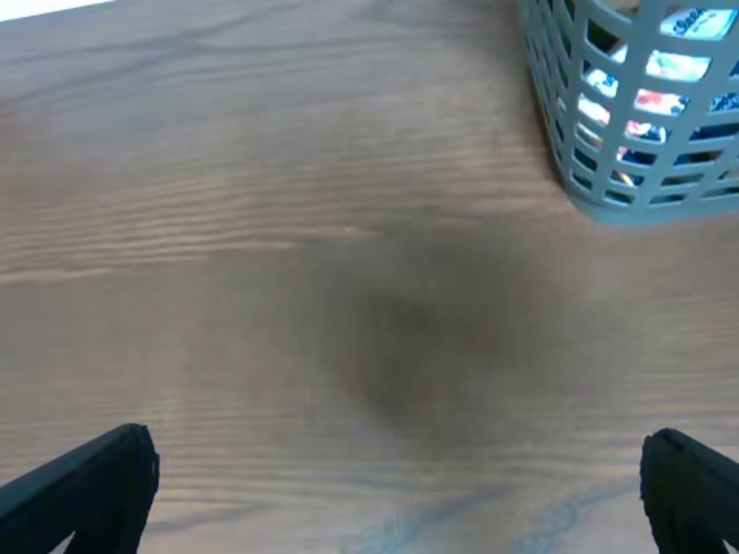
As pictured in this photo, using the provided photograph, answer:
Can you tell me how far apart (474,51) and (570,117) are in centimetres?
20.2

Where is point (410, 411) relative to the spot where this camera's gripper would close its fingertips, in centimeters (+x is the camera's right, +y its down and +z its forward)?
(2.2, 5.3, 22.7)

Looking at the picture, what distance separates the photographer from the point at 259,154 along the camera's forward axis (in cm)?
44.0

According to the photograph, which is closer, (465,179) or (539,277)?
(539,277)

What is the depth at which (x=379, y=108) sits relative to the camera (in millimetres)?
437

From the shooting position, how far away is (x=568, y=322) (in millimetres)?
326

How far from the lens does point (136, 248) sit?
1.386 feet

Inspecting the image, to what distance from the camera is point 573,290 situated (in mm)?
334

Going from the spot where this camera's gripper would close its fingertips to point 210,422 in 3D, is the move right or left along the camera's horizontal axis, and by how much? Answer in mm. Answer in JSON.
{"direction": "left", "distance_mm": 112}

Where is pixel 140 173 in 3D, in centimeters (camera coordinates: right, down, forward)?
(-20.4, -9.3, 45.7)

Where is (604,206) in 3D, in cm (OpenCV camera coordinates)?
(16.1, -4.8, 33.2)

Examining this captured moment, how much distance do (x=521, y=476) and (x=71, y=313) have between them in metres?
0.36

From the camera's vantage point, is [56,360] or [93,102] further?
[93,102]

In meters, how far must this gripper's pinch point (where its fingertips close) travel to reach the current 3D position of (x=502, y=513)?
0.23

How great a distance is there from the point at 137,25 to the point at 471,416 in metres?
0.54

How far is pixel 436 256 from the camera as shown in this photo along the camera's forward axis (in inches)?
14.39

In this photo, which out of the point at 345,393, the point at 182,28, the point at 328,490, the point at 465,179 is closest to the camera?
the point at 328,490

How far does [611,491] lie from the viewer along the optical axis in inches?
11.00

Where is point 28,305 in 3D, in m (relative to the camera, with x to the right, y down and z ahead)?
(-0.276, 0.023, 0.418)

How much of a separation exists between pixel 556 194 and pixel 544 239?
4.0 centimetres

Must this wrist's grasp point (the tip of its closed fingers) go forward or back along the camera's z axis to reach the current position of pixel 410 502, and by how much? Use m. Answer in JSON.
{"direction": "forward", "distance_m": 0.204}

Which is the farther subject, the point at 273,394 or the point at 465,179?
the point at 465,179

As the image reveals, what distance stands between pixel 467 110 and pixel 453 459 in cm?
27.9

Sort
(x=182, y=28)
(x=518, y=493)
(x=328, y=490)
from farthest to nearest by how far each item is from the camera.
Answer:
(x=182, y=28), (x=328, y=490), (x=518, y=493)

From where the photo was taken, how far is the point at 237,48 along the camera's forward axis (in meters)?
0.51

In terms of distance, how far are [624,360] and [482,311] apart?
0.311 ft

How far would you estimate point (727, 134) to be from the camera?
24.4 cm
